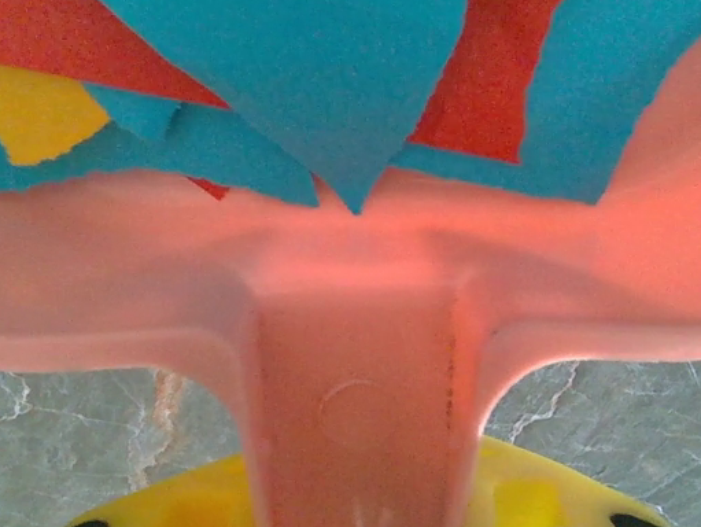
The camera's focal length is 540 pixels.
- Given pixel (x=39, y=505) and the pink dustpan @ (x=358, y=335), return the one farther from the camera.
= pixel (x=39, y=505)
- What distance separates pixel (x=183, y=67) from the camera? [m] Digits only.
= 0.060
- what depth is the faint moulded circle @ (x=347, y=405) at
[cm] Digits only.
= 6.6
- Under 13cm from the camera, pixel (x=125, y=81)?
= yes
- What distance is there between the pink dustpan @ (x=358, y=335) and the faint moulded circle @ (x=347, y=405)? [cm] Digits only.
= 0.9
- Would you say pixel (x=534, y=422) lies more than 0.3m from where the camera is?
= no
